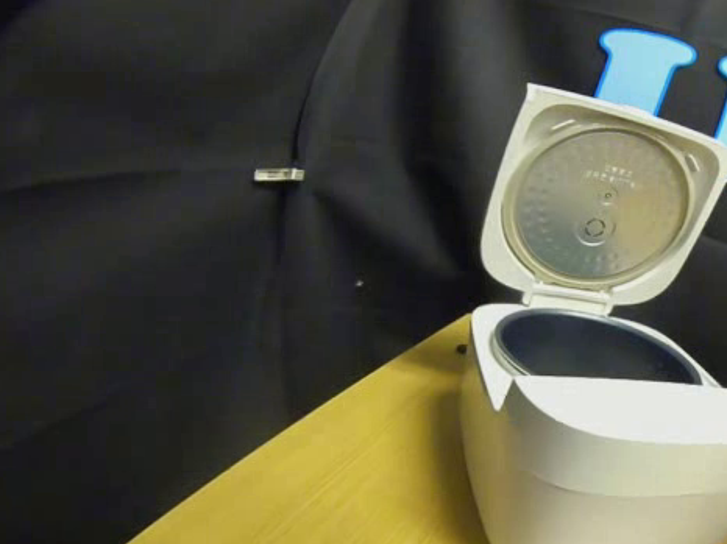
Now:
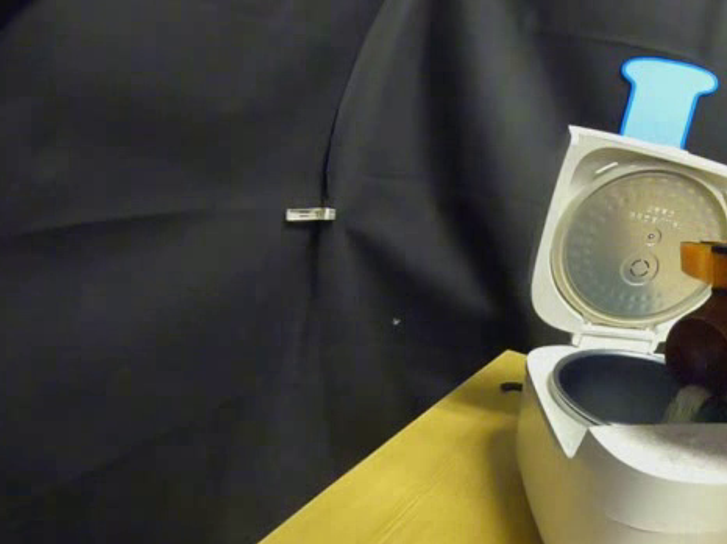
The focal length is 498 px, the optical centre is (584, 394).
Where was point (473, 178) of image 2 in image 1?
[442, 142]
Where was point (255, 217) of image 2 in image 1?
[223, 177]
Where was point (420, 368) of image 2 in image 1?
[378, 330]
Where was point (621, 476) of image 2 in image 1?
[554, 433]
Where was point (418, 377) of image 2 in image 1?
[376, 339]
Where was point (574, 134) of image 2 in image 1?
[531, 91]
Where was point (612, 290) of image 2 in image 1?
[566, 250]
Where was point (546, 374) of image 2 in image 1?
[489, 331]
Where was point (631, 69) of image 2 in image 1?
[609, 39]
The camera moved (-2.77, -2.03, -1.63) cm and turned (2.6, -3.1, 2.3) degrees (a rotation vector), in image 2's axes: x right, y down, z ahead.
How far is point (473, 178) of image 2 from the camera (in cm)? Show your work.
Same point in image 1: (442, 142)
Lens distortion: too large to triangulate
Depth: about 76.1 cm
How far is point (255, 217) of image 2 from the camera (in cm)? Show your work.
Same point in image 1: (223, 177)
Lens distortion: too large to triangulate
Depth: about 62.3 cm
